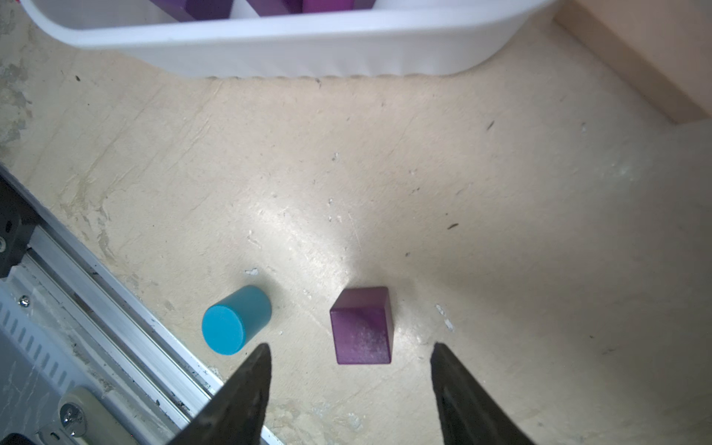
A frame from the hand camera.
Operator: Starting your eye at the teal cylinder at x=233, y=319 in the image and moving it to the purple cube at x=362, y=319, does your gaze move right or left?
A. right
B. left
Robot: A
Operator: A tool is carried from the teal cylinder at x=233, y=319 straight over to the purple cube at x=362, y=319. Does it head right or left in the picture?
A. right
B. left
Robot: A
